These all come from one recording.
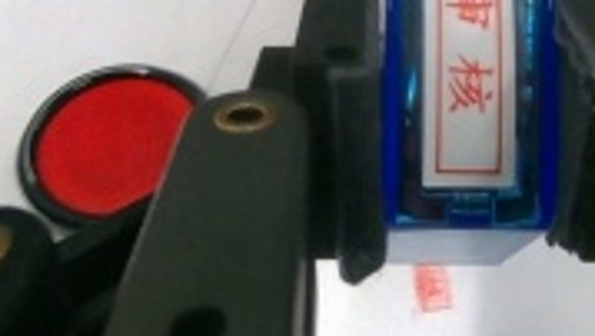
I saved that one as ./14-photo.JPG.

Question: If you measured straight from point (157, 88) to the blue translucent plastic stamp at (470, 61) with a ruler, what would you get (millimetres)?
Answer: 195 millimeters.

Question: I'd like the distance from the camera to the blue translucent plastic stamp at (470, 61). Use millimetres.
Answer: 94 millimeters.

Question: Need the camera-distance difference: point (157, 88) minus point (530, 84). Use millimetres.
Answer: 181 millimeters.

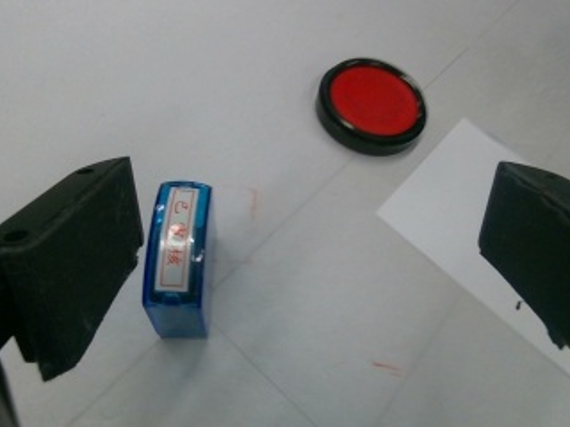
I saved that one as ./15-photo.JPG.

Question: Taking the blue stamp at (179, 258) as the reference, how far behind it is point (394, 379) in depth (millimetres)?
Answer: 47 millimeters.

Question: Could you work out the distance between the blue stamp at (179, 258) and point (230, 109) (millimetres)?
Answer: 131 millimeters.

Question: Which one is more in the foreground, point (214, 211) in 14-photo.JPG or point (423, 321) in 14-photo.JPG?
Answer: Point (214, 211) in 14-photo.JPG.

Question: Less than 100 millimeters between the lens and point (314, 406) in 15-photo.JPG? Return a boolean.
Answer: False

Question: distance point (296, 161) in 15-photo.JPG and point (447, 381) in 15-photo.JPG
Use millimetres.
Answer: 135 millimeters.

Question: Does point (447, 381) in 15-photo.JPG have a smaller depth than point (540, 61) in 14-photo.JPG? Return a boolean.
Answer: False

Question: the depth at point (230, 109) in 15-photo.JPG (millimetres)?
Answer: 232 millimeters.

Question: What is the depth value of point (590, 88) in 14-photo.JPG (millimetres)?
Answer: 82 millimeters.

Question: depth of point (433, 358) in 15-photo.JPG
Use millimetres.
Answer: 180 millimeters.

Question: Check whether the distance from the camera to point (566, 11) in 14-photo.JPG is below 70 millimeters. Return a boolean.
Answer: False

